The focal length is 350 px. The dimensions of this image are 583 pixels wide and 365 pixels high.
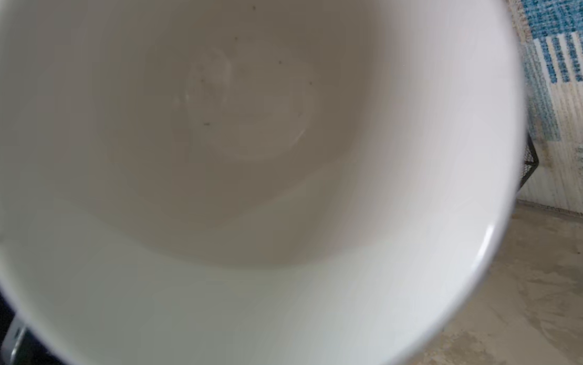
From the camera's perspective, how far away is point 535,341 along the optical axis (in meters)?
0.399

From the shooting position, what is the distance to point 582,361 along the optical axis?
36.0 centimetres

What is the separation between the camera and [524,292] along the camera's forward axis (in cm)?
44.7

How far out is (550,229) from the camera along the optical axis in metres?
0.495

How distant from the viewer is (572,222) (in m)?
0.482

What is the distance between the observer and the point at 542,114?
46.3cm

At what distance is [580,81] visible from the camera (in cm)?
39.8

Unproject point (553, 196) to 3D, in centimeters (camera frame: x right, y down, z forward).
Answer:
(40.1, 1.9, 52.0)

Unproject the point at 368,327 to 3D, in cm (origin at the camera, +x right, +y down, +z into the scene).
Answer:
(1.4, 2.4, 6.7)

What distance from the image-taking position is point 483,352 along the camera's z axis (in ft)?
1.386

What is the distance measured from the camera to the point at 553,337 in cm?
39.2

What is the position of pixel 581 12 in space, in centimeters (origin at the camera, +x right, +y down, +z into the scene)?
(32.1, -17.6, 35.1)
